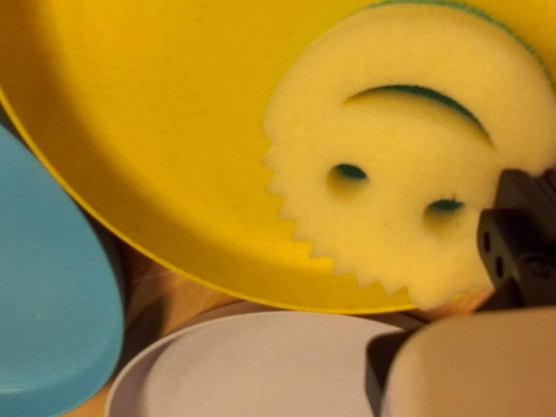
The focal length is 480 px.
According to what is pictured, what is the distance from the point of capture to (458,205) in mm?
167

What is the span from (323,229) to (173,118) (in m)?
0.080

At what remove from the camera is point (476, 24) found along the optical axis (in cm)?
13.0

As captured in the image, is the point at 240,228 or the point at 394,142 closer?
the point at 394,142

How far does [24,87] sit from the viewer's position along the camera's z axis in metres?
0.190

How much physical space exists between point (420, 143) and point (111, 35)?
124 mm

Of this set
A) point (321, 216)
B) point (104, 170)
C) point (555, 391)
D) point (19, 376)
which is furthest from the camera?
point (19, 376)

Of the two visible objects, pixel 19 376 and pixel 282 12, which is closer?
pixel 282 12

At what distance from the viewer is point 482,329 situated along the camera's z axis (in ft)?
0.239

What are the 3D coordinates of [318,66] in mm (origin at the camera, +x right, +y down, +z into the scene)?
(13, -43, 149)

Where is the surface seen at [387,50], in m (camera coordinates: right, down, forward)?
(0.032, -0.046, 0.139)

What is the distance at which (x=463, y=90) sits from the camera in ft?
0.449

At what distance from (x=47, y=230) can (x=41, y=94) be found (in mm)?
83

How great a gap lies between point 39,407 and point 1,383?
0.035 meters

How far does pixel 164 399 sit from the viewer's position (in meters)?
0.316

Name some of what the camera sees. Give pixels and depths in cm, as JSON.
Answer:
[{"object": "sponge", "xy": [399, 152], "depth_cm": 15.3}, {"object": "yellow plate", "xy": [171, 152], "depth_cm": 21.6}]

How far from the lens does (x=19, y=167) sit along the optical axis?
0.233 m

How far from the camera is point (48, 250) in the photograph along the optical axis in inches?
10.26
